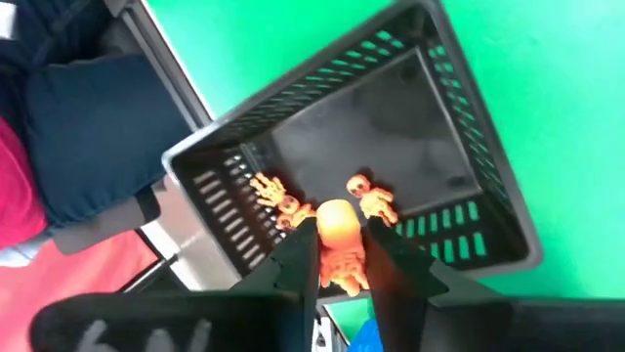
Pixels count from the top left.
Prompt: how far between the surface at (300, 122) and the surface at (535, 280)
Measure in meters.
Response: 0.160 meters

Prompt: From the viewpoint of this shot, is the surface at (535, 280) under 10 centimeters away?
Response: no

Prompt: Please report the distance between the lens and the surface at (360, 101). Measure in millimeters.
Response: 172 millimeters

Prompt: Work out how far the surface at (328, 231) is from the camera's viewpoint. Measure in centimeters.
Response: 10.1 centimeters

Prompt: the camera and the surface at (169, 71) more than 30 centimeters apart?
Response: no

